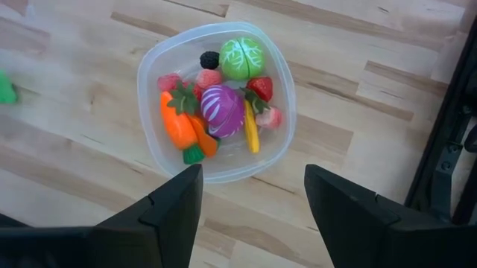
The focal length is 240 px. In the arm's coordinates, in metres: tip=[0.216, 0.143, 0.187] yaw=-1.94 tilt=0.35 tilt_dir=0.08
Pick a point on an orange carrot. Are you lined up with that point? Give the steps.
Orange carrot: at (181, 127)
Going straight down, the gripper lands at: (270, 142)
Offset right in the picture ≈ -0.099 m
Offset up in the picture ≈ 0.018 m
Picture right, in the arm's axes = (cos(yaw), sin(yaw)) = (cos(-1.94), sin(-1.94)) = (-0.361, -0.933)
Picture up, in the arm's axes = (-sin(yaw), cos(yaw)) = (0.933, -0.361)
Move = offset right * picture right + offset up * picture up = -0.099 * (-0.361, -0.933) + 0.018 * (0.933, -0.361) = (0.053, 0.086) m
New position = tip + move = (0.216, 0.143) + (0.053, 0.086) = (0.269, 0.229) m
Length of the move = sqrt(0.053^2 + 0.086^2) = 0.101 m
Lined up (within 0.02 m)? 0.101 >= 0.02, so no
